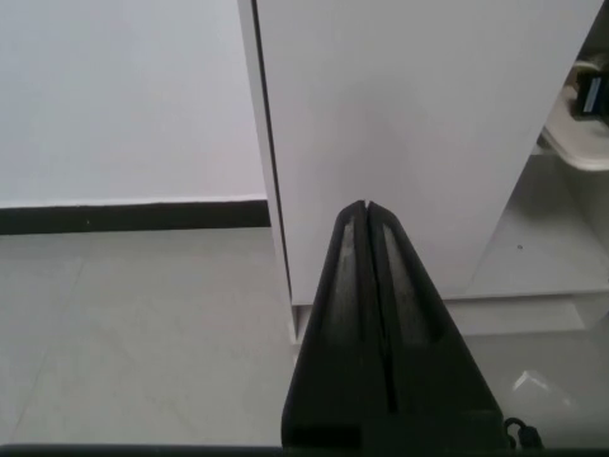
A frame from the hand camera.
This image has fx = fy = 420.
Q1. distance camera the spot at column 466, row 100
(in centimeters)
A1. 32.8

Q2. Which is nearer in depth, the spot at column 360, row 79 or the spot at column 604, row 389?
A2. spot at column 360, row 79

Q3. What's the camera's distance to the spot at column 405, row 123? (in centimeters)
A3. 34.4

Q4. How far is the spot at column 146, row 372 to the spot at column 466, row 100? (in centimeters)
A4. 60.8

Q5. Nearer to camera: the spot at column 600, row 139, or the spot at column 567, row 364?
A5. spot at column 600, row 139

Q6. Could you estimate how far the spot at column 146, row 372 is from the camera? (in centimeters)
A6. 66.7

